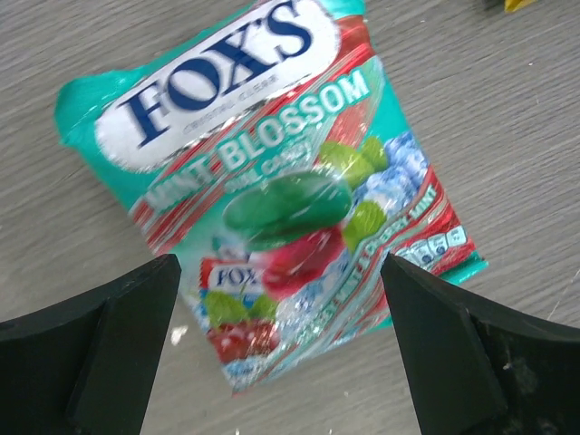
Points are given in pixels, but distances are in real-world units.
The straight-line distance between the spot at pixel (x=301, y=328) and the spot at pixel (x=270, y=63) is 10 centimeters.
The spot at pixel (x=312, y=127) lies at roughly 13 centimeters from the camera.
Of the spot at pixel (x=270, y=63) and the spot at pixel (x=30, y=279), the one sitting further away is the spot at pixel (x=30, y=279).
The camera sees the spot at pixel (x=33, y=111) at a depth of 15 centimeters.
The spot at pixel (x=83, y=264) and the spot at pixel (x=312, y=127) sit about 12 centimeters from each other.
